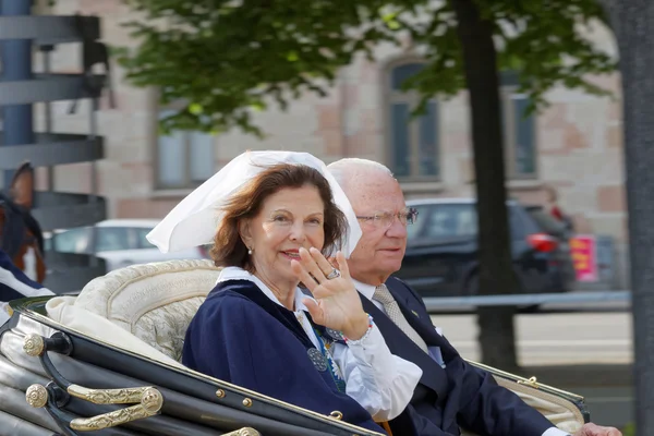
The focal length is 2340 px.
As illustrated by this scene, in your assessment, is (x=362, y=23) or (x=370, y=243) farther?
(x=362, y=23)

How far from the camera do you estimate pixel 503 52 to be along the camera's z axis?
16913 mm

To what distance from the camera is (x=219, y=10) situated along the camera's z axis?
15.5 meters

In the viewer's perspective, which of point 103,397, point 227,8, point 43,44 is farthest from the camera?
point 227,8

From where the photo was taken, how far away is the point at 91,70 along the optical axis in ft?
41.0

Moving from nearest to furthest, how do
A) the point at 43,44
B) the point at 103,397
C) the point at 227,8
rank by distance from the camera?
the point at 103,397, the point at 43,44, the point at 227,8

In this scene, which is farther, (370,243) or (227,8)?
(227,8)

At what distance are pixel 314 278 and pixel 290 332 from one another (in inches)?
6.7

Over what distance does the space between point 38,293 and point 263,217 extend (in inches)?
69.0

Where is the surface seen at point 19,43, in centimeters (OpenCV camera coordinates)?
(-151, -86, 1149)

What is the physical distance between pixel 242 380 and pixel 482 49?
1069cm

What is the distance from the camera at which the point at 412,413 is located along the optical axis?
21.0 ft

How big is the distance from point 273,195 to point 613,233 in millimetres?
29989

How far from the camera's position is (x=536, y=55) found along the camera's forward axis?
16840 mm

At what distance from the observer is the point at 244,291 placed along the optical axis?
19.0ft

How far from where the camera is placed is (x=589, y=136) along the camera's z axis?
36237 mm

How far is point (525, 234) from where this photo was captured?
2871cm

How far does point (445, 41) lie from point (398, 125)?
20.2 metres

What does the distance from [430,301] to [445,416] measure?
11681 millimetres

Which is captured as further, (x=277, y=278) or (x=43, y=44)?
(x=43, y=44)

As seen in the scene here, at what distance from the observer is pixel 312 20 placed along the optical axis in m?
15.9

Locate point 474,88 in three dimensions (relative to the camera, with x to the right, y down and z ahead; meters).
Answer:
(1.03, -0.90, 16.37)

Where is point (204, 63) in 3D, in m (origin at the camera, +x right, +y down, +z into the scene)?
(-0.84, -1.06, 16.05)
